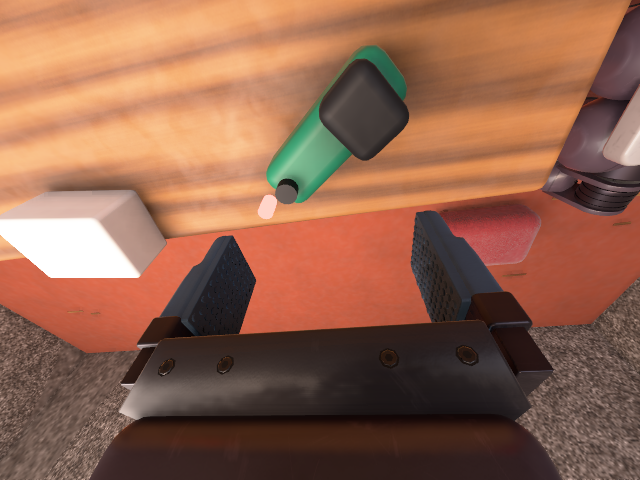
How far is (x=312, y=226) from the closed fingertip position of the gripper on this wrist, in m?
1.154

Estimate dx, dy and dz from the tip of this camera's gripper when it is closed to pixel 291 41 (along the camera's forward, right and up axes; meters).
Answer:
(0.062, -0.027, 0.171)

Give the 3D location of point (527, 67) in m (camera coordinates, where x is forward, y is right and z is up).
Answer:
(0.199, 0.178, 0.148)

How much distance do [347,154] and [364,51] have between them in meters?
0.069

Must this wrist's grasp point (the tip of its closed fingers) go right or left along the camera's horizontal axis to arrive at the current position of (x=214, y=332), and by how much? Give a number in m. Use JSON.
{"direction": "left", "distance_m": 0.049}

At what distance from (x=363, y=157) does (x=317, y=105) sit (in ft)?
0.199

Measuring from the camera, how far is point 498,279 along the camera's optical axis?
150.4 centimetres

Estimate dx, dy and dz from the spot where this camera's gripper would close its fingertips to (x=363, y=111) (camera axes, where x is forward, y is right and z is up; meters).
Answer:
(0.013, 0.024, 0.086)

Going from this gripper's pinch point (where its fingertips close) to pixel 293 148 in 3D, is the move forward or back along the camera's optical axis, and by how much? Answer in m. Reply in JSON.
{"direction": "forward", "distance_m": 0.066}

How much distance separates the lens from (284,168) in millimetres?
207

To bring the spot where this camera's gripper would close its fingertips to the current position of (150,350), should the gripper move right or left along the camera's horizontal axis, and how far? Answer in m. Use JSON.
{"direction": "left", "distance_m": 0.060}

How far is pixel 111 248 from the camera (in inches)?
10.08

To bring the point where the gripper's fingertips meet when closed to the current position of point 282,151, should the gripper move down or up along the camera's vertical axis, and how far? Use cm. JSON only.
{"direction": "up", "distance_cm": 8.4}

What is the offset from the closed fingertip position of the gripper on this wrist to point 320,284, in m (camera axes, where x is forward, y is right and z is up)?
(1.463, 0.001, -0.300)

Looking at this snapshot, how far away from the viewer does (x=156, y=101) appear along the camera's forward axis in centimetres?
22.5

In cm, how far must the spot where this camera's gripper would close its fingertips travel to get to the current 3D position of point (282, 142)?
16.4

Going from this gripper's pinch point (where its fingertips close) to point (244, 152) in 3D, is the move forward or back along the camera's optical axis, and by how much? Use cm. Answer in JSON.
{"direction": "forward", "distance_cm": 12.2}

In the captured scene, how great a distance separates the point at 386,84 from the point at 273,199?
15.2cm

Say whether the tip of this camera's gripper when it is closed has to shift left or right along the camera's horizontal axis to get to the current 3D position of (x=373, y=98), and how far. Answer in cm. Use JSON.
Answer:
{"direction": "right", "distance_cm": 2.9}

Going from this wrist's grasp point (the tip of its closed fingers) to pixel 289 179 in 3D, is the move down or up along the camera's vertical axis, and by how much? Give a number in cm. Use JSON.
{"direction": "up", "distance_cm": 6.1}
